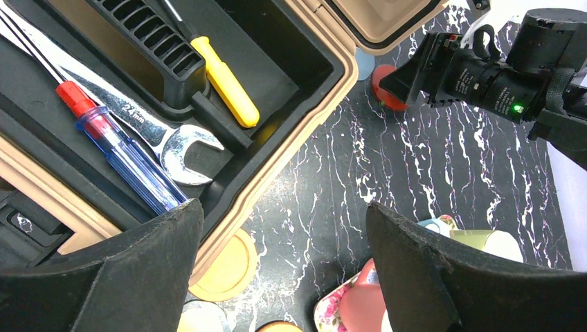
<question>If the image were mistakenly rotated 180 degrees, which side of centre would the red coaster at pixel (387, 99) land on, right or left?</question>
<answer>Left.</answer>
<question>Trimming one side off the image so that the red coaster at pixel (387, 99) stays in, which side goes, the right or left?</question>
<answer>Left.</answer>
